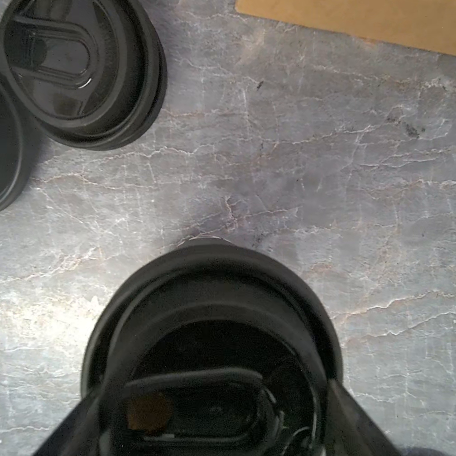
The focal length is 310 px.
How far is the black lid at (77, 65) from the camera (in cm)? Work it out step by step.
True span: about 8.0 cm
Edges: (27, 107), (144, 11)
Span in the image = sqrt((144 - 27)^2 + (107 - 11)^2) = 151 px
Distance = focal length * true span / span in the image = 310 * 8.0 / 151 = 16.4 cm
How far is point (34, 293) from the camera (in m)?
0.21
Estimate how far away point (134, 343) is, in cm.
8.3
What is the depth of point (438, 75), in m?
0.21
